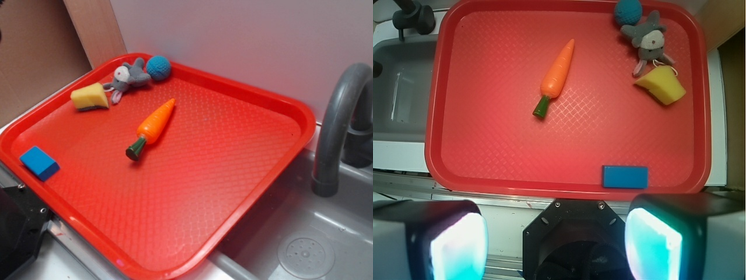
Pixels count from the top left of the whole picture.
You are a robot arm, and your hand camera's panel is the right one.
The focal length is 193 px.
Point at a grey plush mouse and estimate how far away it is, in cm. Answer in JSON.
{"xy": [648, 40], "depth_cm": 26.4}
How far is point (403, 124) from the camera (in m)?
0.299
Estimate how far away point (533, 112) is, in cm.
27.3
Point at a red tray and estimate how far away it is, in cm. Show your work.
Location: (489, 140)
Opposite edges: (429, 100), (709, 100)
Size in the image = 709 − 429 = 280 px
Physical size ≈ 42.5 cm
Distance = focal length × physical size ÷ size in the image = 193 × 42.5 ÷ 280 = 29.3 cm
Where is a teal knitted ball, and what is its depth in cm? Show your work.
Location: (629, 10)
Opposite edges: (614, 12), (641, 12)
Size in the image = 641 − 614 = 27 px
Physical size ≈ 4.1 cm
Distance = focal length × physical size ÷ size in the image = 193 × 4.1 ÷ 27 = 29.3 cm
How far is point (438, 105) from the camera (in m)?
0.283
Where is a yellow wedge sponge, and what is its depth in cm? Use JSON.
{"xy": [661, 87], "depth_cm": 26.8}
